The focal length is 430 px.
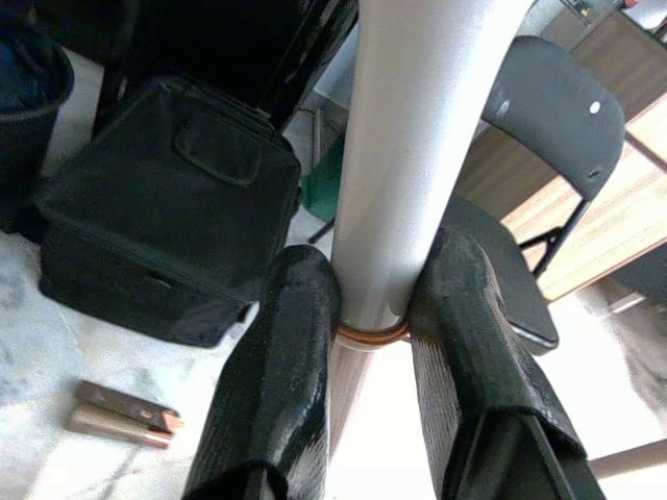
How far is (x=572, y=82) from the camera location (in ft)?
2.837

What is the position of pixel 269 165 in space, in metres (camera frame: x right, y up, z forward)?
(-0.150, 0.186, 0.953)

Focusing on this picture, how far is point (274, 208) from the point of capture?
87.9cm

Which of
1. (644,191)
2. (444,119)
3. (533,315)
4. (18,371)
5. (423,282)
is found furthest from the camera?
(644,191)

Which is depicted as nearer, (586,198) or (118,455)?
(118,455)

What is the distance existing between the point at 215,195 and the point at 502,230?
2.262 feet

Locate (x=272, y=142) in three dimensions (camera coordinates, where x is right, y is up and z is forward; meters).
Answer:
(-0.152, 0.252, 1.010)

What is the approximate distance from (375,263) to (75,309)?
0.865 meters

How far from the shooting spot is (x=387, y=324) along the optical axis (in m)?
0.100

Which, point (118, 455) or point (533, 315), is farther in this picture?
point (533, 315)

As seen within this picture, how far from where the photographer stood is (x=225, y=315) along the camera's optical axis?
0.777m

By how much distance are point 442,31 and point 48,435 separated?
2.727 ft

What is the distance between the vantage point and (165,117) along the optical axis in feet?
2.820

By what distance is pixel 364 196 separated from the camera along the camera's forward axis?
80mm

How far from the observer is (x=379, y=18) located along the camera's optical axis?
65 mm

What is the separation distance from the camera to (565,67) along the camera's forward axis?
84.5 cm

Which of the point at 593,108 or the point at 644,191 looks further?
the point at 644,191

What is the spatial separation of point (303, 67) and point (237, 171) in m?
0.319

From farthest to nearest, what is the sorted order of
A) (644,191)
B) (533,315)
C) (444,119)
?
1. (644,191)
2. (533,315)
3. (444,119)

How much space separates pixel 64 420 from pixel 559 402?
2.705ft

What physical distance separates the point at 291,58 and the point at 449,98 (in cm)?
110.1

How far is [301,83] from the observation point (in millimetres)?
1015

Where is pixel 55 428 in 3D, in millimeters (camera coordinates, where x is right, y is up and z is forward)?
(-447, -287, 677)
